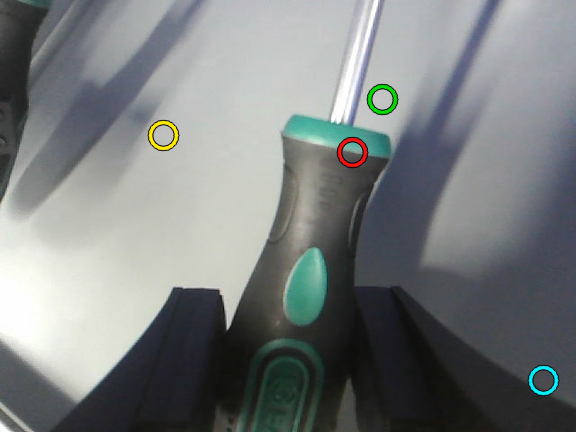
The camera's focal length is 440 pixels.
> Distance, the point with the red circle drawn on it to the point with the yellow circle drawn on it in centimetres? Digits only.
14.7
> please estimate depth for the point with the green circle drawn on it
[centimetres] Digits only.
18.7
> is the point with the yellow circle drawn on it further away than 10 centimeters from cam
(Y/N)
Y.
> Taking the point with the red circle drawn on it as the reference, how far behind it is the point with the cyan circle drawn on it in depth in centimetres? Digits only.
4.0
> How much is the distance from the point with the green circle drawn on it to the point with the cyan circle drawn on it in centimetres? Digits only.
11.6
